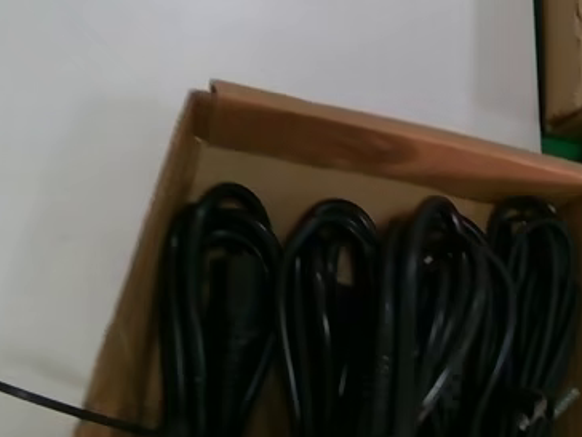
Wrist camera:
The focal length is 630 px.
Q: In this image, is the spot at x=550, y=264 over 200 mm away from the camera?
Options: No | Yes
A: Yes
Q: Identify whichever of the spot at x=446, y=5 and the box at x=379, y=146 lies farther from the camera.
Options: the box at x=379, y=146 | the spot at x=446, y=5
A: the spot at x=446, y=5
Q: What's the camera's distance to the spot at x=520, y=380?
Options: 132 mm | 260 mm
A: 260 mm
Q: What's the depth of the spot at x=338, y=148 in this frame?
Options: 543 mm | 270 mm | 1091 mm
A: 270 mm
